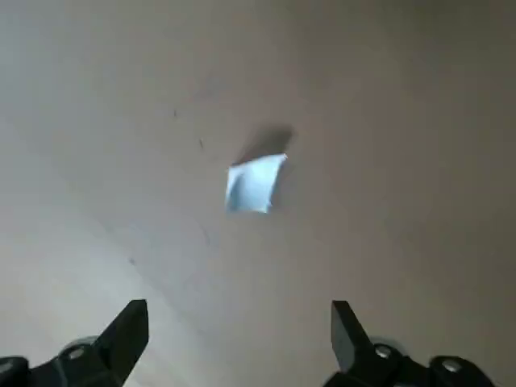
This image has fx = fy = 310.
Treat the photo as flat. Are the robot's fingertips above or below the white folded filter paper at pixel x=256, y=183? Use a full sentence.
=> In the photo, the robot's fingertips are below the white folded filter paper at pixel x=256, y=183.
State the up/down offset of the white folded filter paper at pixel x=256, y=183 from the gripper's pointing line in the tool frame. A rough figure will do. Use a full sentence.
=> From the hand camera's perspective, the white folded filter paper at pixel x=256, y=183 is offset from the gripper centerline by 48 millimetres up.
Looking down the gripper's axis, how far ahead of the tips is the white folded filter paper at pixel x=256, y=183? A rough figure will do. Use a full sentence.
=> Looking down the gripper's axis, the fingertips are behind the white folded filter paper at pixel x=256, y=183 by 159 millimetres.
